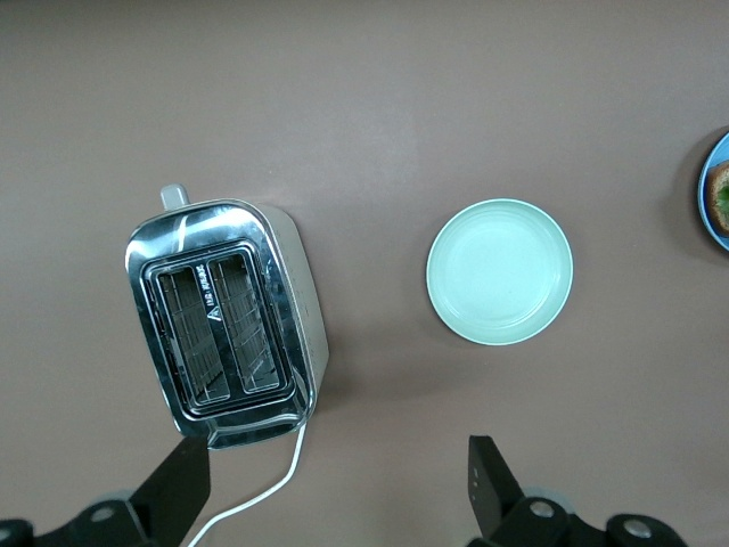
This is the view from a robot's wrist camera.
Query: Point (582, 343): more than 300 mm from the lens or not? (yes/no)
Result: Yes
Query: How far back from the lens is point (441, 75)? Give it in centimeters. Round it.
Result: 58 cm
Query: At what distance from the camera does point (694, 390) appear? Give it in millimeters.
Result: 639 mm
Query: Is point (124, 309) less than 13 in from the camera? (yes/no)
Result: No
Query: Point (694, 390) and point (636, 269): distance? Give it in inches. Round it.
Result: 8 in
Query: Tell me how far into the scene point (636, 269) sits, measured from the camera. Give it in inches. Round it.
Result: 24 in
